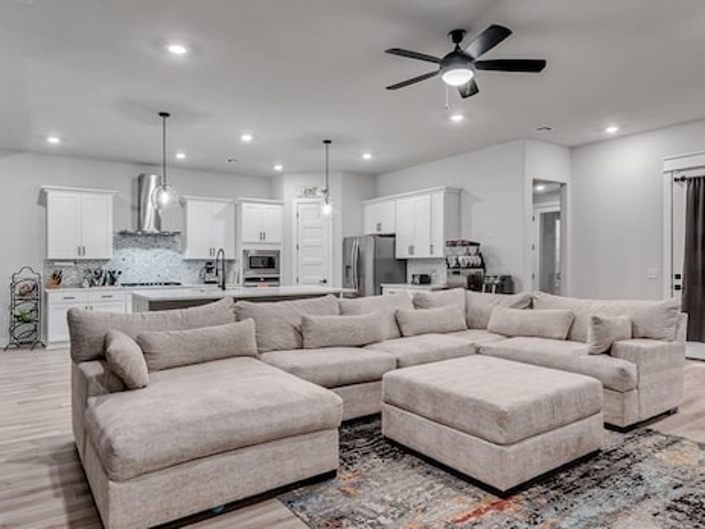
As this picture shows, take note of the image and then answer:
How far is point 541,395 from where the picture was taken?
270cm

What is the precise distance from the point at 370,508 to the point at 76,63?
3960mm

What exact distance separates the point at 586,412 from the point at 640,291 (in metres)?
4.13

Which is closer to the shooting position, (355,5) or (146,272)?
(355,5)

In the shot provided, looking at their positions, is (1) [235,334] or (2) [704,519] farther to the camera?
(1) [235,334]

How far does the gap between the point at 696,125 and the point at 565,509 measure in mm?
5333

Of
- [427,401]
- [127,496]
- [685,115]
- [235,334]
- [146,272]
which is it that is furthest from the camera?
[146,272]

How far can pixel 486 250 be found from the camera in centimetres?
705

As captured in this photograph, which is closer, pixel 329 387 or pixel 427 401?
pixel 427 401

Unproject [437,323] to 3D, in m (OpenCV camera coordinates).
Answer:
(0.85, 0.59, 4.86)

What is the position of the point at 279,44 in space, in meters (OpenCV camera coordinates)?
(-0.55, -1.64, 3.60)

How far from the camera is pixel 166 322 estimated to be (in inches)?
133

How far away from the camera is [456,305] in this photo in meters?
5.20

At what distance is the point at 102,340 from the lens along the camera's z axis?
9.87 feet

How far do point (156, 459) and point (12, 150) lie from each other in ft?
22.5

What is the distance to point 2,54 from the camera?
3694 millimetres

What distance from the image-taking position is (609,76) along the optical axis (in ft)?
14.2

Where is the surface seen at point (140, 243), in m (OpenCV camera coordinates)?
(-3.53, -0.36, 8.00)

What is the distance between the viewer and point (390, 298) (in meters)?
5.00

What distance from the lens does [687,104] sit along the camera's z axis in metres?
5.12

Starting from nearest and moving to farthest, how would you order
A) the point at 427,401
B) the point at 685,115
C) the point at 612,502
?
the point at 612,502 < the point at 427,401 < the point at 685,115

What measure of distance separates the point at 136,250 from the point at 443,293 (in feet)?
17.4

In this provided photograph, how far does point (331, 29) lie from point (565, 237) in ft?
16.5
